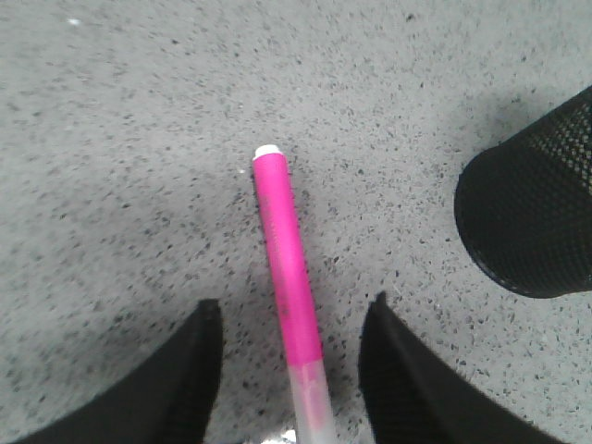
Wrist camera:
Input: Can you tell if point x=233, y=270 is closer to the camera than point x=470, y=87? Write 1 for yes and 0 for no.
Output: 1
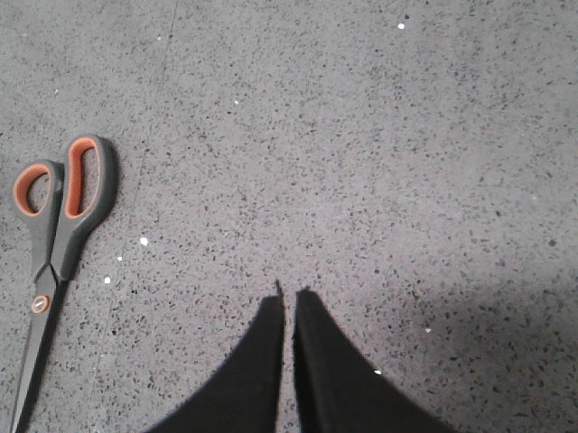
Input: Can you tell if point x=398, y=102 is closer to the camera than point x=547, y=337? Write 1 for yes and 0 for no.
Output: 0
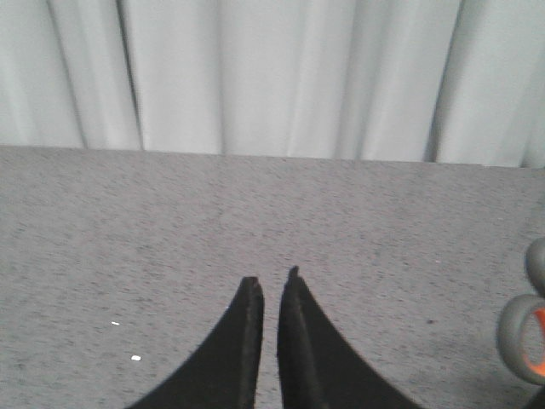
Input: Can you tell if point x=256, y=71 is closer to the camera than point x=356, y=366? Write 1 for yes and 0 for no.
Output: 0
